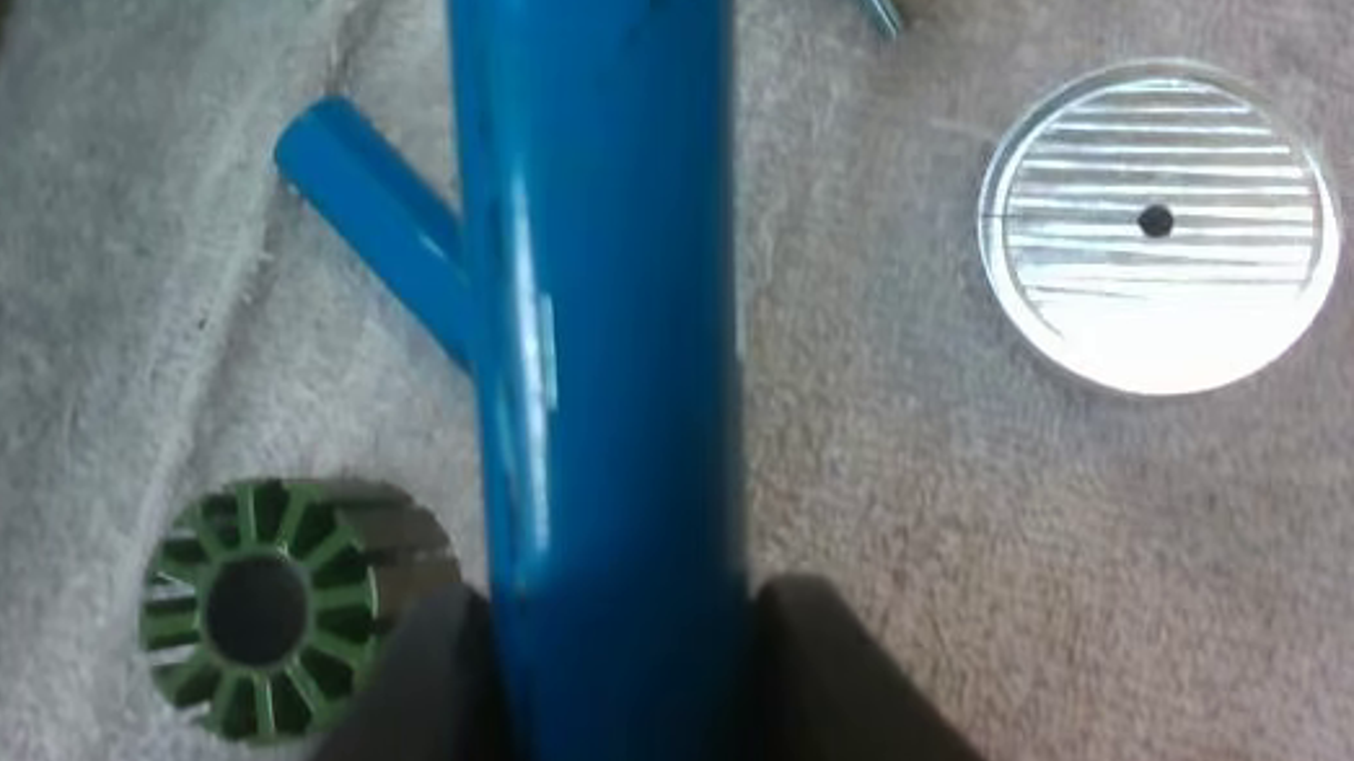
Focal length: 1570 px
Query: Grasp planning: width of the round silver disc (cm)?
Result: The estimated width of the round silver disc is 4.8 centimetres.
